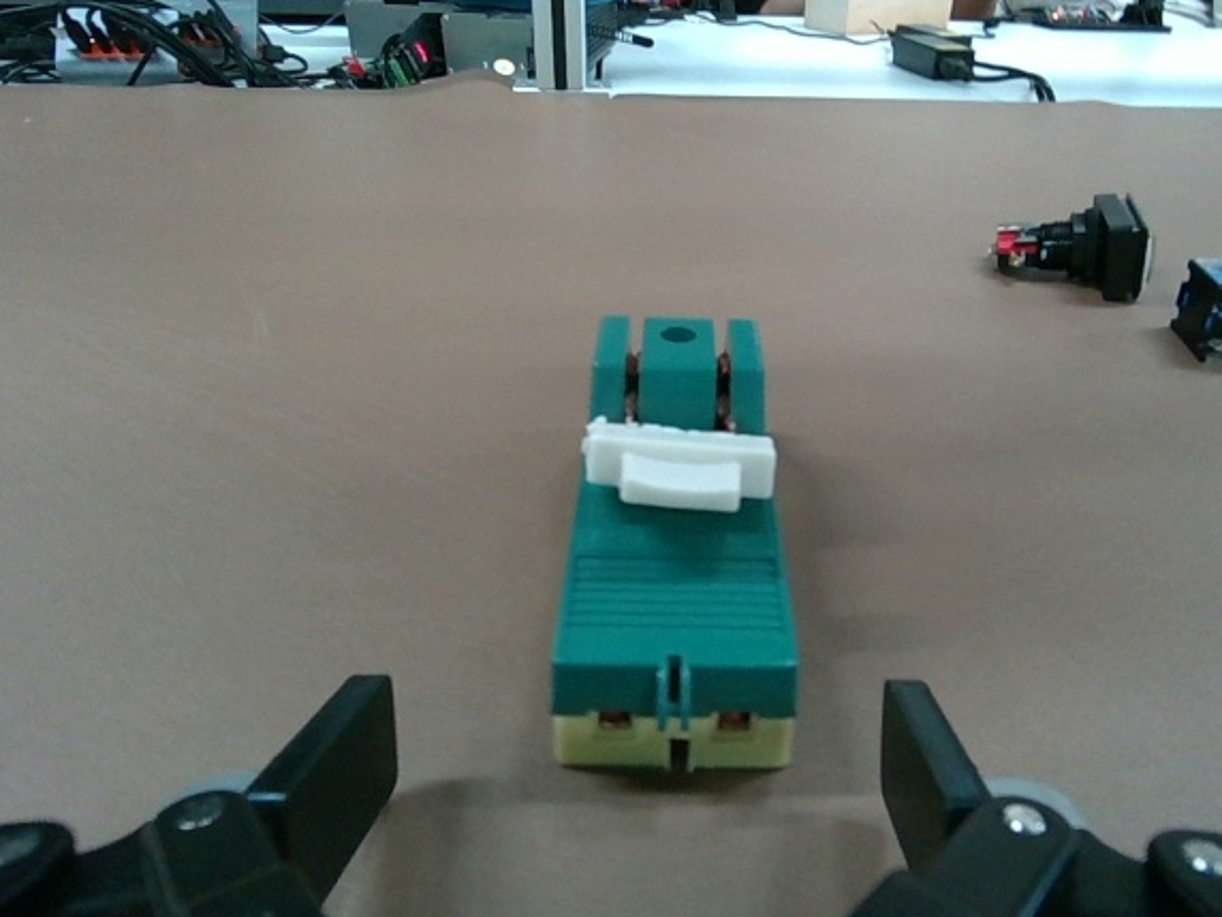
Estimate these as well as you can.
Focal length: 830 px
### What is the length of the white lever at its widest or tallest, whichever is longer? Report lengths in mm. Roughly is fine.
37

